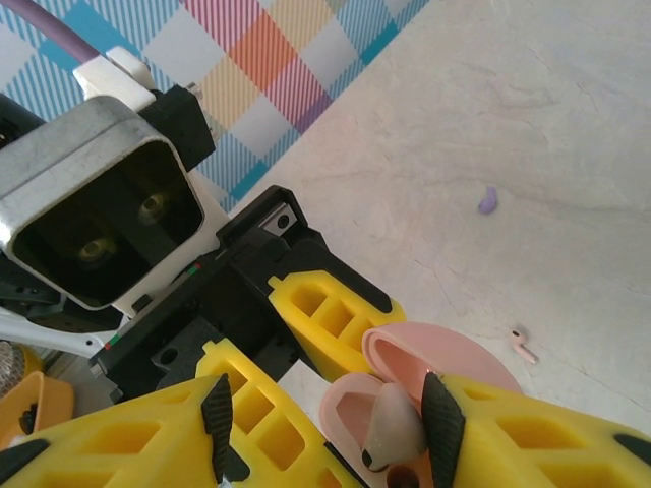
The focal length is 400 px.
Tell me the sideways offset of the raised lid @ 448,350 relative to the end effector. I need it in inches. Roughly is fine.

Looks like 1 inch to the right.

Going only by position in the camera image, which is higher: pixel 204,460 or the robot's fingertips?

In the camera image, the robot's fingertips appear higher than pixel 204,460.

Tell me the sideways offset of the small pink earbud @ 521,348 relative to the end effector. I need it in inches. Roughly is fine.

Looks like 7 inches to the right.

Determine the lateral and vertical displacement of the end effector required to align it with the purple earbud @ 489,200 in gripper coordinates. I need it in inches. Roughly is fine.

Move the gripper 7 inches to the right and 3 inches down.

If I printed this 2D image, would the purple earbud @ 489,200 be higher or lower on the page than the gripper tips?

In the 2D image, the purple earbud @ 489,200 appears higher than the gripper tips.

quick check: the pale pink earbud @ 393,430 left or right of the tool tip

Right.

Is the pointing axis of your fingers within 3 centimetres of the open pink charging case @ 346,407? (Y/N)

Y

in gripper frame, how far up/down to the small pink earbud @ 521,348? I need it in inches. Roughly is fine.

Go 6 inches down.

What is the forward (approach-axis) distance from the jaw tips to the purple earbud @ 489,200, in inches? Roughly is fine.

Around 13 inches to go.

